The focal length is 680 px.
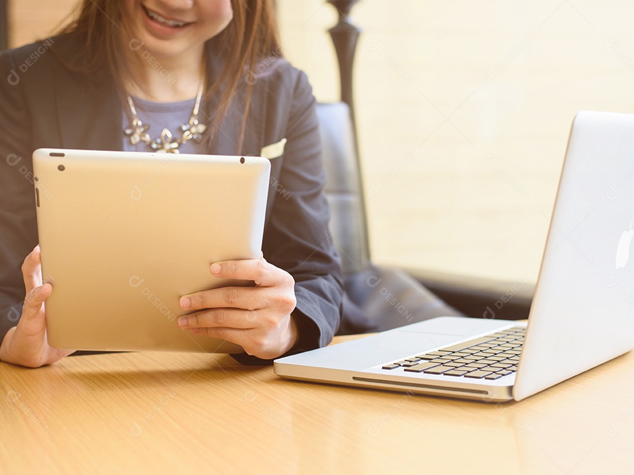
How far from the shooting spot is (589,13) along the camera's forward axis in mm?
2219

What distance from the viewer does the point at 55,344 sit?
76cm

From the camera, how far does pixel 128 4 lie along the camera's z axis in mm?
1228

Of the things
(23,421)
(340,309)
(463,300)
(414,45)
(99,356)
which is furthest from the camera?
(414,45)

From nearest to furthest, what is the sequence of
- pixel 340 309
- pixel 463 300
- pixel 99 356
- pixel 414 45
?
pixel 99 356 → pixel 340 309 → pixel 463 300 → pixel 414 45

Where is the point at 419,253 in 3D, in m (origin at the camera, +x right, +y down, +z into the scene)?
(0.45, 0.07, 2.93)

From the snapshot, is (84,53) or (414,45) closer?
(84,53)

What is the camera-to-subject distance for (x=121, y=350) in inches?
30.9

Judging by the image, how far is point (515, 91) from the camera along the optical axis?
8.61 feet

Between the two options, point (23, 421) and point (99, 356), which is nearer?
point (23, 421)

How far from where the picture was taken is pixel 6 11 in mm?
2266

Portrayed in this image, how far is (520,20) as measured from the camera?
261 cm

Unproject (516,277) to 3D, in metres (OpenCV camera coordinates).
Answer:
(0.81, 0.16, 2.72)

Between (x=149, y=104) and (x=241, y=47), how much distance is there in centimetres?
22

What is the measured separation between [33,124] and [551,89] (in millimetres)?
1993

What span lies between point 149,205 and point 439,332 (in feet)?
1.45

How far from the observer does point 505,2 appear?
2.66m

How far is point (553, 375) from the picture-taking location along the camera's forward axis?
0.65 m

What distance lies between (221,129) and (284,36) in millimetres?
1613

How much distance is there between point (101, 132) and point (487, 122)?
1.85 meters

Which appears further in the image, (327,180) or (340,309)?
(327,180)

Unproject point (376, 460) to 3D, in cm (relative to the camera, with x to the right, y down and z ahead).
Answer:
(4, 17, 51)

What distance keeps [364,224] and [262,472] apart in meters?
1.34
